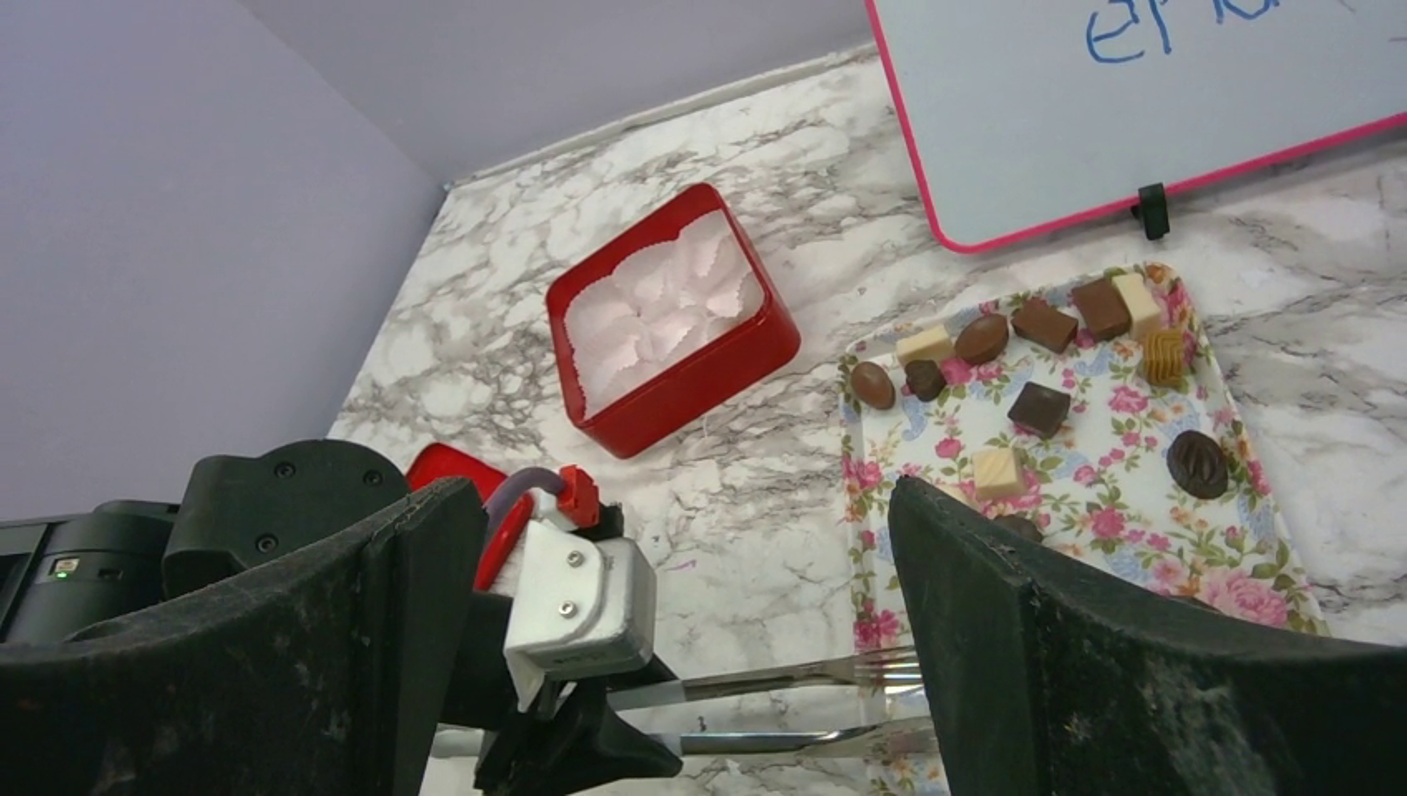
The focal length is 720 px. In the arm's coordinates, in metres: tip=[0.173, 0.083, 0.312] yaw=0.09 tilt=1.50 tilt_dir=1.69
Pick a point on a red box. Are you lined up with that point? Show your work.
Red box: at (759, 344)
Where the gripper would land if it went straight down: (988, 740)
Error right in the image ≈ -0.096 m
Error up in the image ≈ 0.274 m
Image right, in the arm's axes = (cos(yaw), sin(yaw)) = (cos(0.09), sin(0.09)) = (0.996, 0.090)
Image up, in the arm's axes = (-sin(yaw), cos(yaw)) = (-0.090, 0.996)
Move = error right * image right + error up * image up = -0.096 * (0.996, 0.090) + 0.274 * (-0.090, 0.996) = (-0.120, 0.264) m
Goal = tip + move = (0.173, 0.083) + (-0.120, 0.264) = (0.053, 0.347) m
Distance to move = sqrt((-0.120)^2 + 0.264^2) = 0.290 m
Lined up (within 0.02 m)? 0.290 >= 0.02, so no
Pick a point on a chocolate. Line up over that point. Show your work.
Chocolate: at (1193, 455)
Where the gripper would land if it went straight down: (988, 740)
Error right in the image ≈ 0.134 m
Error up in the image ≈ 0.119 m
Image right, in the arm's axes = (cos(yaw), sin(yaw)) = (cos(0.09), sin(0.09)) = (0.996, 0.090)
Image up, in the arm's axes = (-sin(yaw), cos(yaw)) = (-0.090, 0.996)
Move = error right * image right + error up * image up = 0.134 * (0.996, 0.090) + 0.119 * (-0.090, 0.996) = (0.123, 0.131) m
Goal = tip + move = (0.173, 0.083) + (0.123, 0.131) = (0.296, 0.214) m
Distance to move = sqrt(0.123^2 + 0.131^2) = 0.180 m
Lined up already (within 0.02 m)? 0.180 >= 0.02, so no
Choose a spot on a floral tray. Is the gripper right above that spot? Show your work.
Floral tray: at (1185, 546)
Where the gripper would land if it went straight down: (988, 740)
Error right in the image ≈ 0.116 m
Error up in the image ≈ 0.079 m
Image right, in the arm's axes = (cos(yaw), sin(yaw)) = (cos(0.09), sin(0.09)) = (0.996, 0.090)
Image up, in the arm's axes = (-sin(yaw), cos(yaw)) = (-0.090, 0.996)
Move = error right * image right + error up * image up = 0.116 * (0.996, 0.090) + 0.079 * (-0.090, 0.996) = (0.108, 0.089) m
Goal = tip + move = (0.173, 0.083) + (0.108, 0.089) = (0.281, 0.172) m
Distance to move = sqrt(0.108^2 + 0.089^2) = 0.140 m
Lined up (within 0.02 m)? 0.140 >= 0.02, so no
